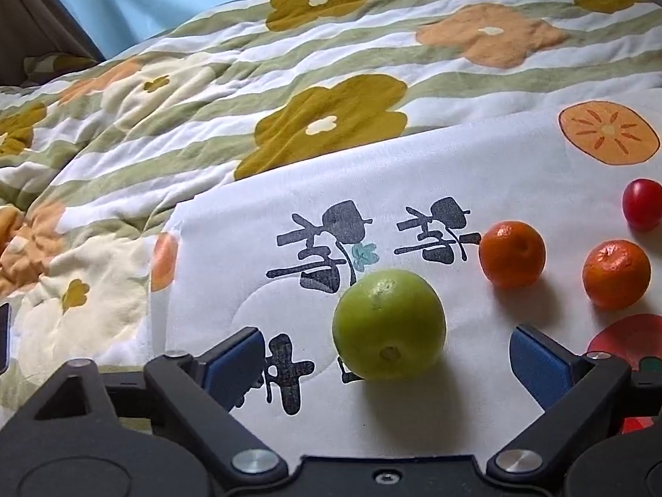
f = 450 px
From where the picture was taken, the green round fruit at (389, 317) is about 19.0cm away.
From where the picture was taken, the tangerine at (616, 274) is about 20.6cm away.
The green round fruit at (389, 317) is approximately 5.2cm in width.
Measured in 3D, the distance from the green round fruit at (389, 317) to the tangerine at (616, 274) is 11.8cm.
